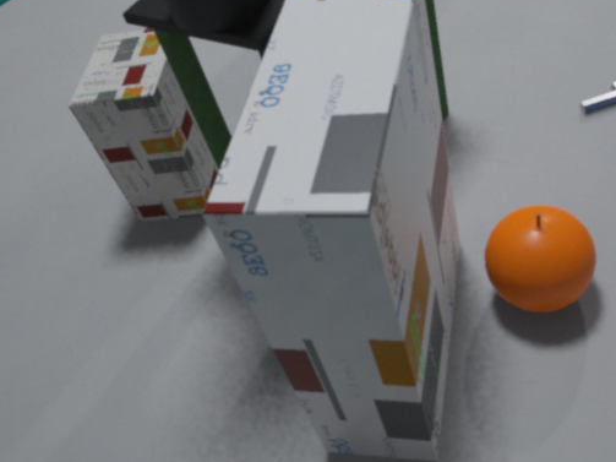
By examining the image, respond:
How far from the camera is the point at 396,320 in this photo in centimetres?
31.6

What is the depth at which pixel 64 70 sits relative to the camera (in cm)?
79.8

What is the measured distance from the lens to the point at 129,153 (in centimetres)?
55.4

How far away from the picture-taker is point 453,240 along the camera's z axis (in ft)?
1.59

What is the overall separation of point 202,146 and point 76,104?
0.336ft

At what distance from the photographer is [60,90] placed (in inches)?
30.48

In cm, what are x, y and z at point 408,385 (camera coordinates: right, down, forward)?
(4.8, 7.4, 35.7)

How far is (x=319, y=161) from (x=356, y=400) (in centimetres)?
14.7

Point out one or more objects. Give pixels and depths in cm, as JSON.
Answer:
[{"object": "box", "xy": [348, 212], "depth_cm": 26.8}, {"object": "hex key", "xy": [606, 99], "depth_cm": 56.4}]

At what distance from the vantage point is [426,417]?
0.39 m

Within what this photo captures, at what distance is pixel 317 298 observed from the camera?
0.32 m

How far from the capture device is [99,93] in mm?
524

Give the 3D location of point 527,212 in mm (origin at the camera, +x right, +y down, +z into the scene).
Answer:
(132, -11, 445)

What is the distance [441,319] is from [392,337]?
0.377ft
